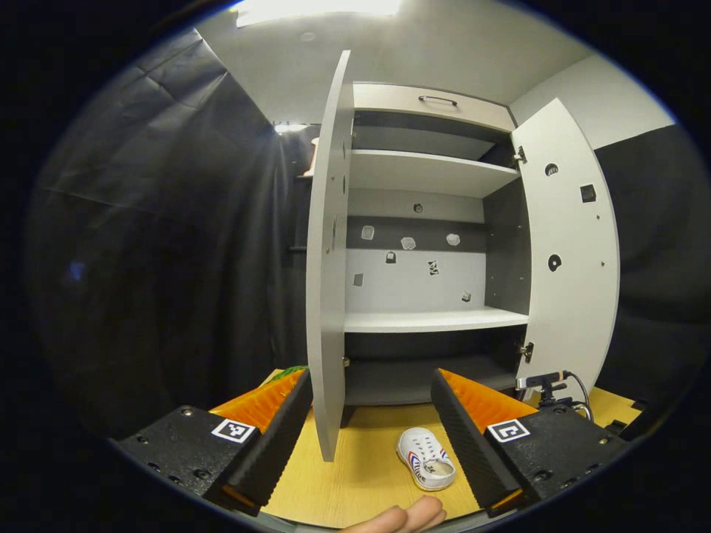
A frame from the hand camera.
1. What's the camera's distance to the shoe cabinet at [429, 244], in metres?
Estimated at 0.770 metres.
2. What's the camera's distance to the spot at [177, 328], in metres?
Estimated at 0.499 metres.
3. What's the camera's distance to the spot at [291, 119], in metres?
Estimated at 1.057 metres.
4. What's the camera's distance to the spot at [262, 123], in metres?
Estimated at 0.893 metres.
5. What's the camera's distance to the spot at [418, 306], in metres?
Estimated at 0.768 metres.
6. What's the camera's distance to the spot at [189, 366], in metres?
Estimated at 0.513 metres.
